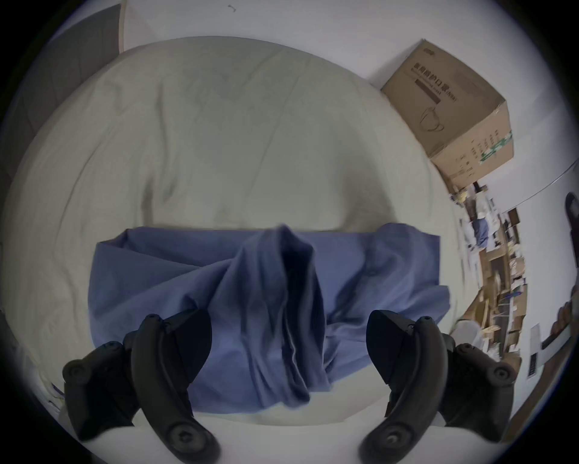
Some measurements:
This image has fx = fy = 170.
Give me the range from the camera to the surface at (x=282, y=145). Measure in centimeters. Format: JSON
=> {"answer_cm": 21.0}
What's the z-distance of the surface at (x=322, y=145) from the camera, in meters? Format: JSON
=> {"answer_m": 0.240}
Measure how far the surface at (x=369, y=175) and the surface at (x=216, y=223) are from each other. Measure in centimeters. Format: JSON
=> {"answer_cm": 24.9}
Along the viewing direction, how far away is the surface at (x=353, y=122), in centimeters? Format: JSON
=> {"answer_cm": 31.5}
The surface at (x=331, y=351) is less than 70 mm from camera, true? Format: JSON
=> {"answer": false}
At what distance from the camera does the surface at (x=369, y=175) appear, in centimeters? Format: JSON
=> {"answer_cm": 26.2}
